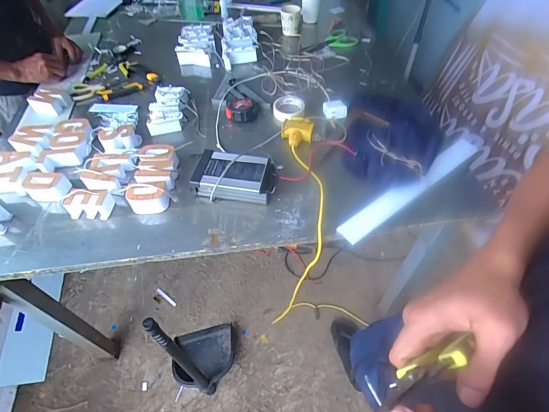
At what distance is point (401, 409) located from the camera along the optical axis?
19.2cm

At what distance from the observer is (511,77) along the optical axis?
1340 mm

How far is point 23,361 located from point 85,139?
98.4cm

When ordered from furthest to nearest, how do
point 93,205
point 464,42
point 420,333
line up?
point 464,42 > point 93,205 > point 420,333

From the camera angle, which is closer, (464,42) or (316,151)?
(316,151)

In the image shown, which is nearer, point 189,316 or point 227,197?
point 227,197

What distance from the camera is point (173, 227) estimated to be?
2.383ft

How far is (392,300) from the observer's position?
3.791ft

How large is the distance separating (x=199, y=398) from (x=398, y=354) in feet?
3.704

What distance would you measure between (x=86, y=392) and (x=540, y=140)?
1.989m

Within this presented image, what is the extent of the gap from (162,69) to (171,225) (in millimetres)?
702

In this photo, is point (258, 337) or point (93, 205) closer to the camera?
point (93, 205)

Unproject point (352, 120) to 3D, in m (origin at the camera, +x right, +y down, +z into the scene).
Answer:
(0.208, -0.226, 0.866)

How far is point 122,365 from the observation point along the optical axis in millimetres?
1265

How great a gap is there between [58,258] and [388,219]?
0.696 m

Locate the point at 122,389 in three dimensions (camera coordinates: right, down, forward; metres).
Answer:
(-0.567, 0.684, 1.218)

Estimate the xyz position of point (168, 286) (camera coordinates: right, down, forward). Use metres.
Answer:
(-0.469, 0.355, 1.445)

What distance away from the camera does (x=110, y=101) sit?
1064 millimetres

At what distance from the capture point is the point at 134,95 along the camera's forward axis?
1.081 metres

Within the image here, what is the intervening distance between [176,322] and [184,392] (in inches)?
10.62

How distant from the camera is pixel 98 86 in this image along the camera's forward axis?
3.635 ft

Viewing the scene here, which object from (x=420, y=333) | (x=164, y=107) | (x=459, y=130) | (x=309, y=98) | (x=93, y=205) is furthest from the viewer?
(x=459, y=130)

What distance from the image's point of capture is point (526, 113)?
1.322 m
